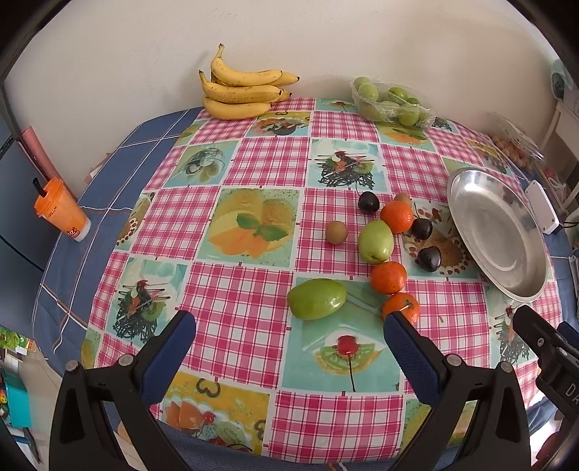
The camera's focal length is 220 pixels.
- If the orange at (389, 275) were dragged vertically to the bottom of the photo, would the bottom-left quarter contain it?
= no
- Hooking the orange at (389, 275) and towing it rightward across the picture would take it which way, away from the centre or toward the centre?
= away from the centre
